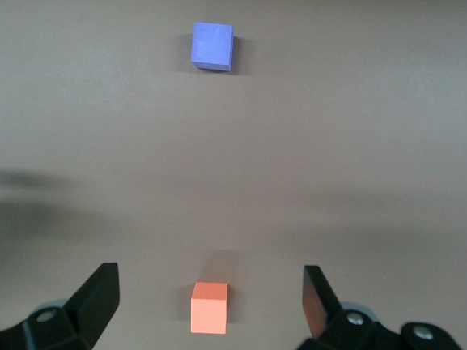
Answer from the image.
[request] How wide must the gripper open to fit around the orange block @ x=210, y=308? Reply in plain English.
[reply] It measures about 6 centimetres.
[request] Work out how far the purple block @ x=211, y=45 is from the orange block @ x=210, y=308. Reply in plain English.
[reply] That's roughly 43 centimetres.
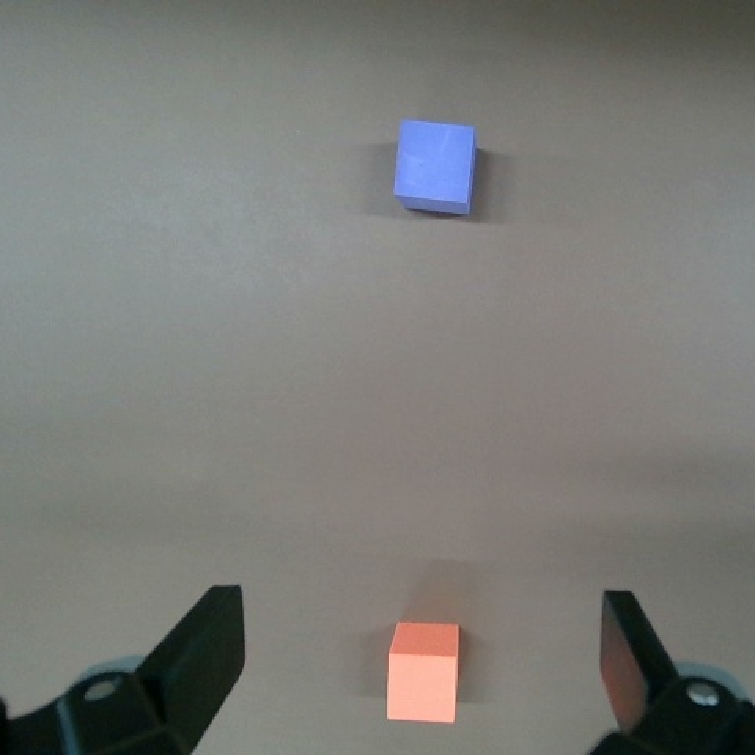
[request] Work out how far the orange block @ x=423, y=673 is from the purple block @ x=436, y=165. Reply in plain English.
[reply] That's roughly 43 centimetres.
